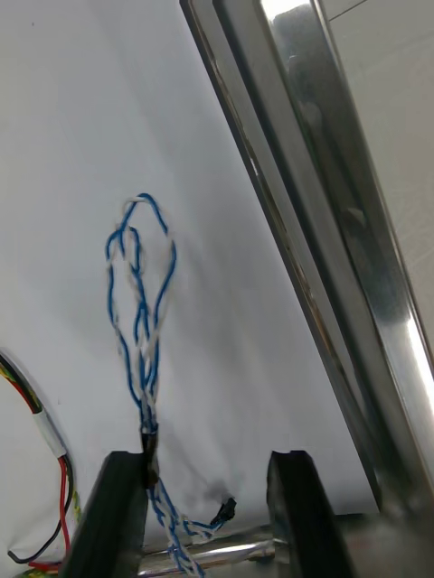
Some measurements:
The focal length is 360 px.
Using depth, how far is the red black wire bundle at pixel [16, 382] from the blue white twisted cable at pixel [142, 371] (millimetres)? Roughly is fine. About 53 millimetres
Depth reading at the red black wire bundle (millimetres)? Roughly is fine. About 143 millimetres
